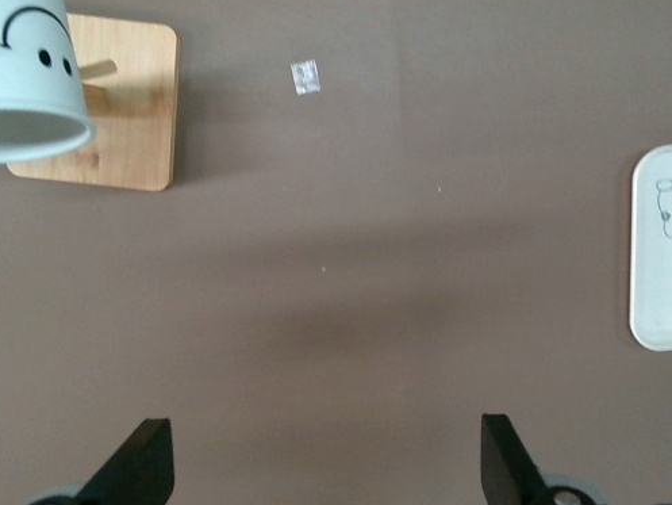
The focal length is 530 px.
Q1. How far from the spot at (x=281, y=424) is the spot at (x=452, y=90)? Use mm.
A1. ~400 mm

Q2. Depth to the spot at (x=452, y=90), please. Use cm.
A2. About 51.0 cm.

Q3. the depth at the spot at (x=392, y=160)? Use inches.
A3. 20.7 in from the camera.

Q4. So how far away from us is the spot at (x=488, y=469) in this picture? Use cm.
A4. About 14.4 cm from the camera.

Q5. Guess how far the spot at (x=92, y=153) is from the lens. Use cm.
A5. About 52.7 cm from the camera.

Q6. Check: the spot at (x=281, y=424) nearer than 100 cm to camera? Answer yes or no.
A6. yes

